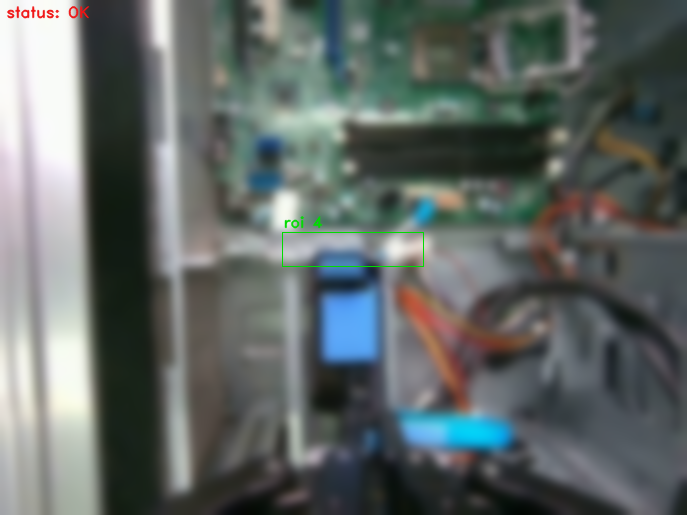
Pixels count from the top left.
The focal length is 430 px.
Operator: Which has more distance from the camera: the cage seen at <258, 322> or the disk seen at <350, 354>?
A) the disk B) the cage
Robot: B
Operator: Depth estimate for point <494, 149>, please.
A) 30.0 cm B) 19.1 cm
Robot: A
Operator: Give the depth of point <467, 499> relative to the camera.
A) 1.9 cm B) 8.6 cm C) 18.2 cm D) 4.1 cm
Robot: B
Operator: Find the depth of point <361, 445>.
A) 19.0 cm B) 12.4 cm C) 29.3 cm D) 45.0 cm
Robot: B
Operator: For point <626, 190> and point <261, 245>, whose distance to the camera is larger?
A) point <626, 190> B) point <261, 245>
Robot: A
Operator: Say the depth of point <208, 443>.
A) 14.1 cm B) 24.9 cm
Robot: B
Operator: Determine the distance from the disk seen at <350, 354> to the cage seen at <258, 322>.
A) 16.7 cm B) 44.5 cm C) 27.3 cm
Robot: A
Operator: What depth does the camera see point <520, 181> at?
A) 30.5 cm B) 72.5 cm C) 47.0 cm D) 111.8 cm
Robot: A
